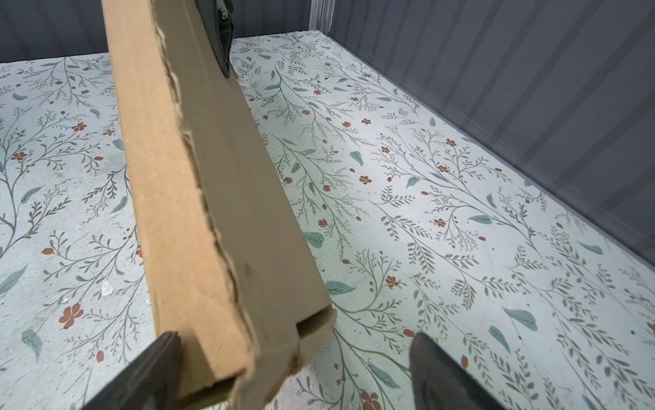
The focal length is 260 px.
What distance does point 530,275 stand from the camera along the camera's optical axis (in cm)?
33.5

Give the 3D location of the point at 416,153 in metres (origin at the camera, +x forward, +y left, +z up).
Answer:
(0.445, -0.140, 0.079)

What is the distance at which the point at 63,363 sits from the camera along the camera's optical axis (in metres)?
0.19

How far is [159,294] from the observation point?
9.5cm

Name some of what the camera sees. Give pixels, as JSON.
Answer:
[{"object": "paper box", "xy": [198, 194]}]

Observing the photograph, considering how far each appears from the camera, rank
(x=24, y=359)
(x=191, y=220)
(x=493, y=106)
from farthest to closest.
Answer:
1. (x=493, y=106)
2. (x=24, y=359)
3. (x=191, y=220)

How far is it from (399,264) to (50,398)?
32.1 cm

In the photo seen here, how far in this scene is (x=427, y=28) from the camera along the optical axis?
1.768 feet

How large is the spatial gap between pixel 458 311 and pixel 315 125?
31.6 centimetres

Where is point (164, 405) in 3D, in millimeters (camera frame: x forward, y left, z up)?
(79, 51, -58)

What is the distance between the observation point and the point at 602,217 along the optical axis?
433mm

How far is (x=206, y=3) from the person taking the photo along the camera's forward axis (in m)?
0.21

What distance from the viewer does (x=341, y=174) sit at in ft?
1.25

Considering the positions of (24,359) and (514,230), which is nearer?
(24,359)

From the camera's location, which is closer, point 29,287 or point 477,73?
point 29,287

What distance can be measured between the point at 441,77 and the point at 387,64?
146 mm

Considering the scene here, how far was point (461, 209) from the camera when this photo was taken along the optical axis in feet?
1.25

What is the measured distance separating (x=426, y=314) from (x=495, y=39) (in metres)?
0.43
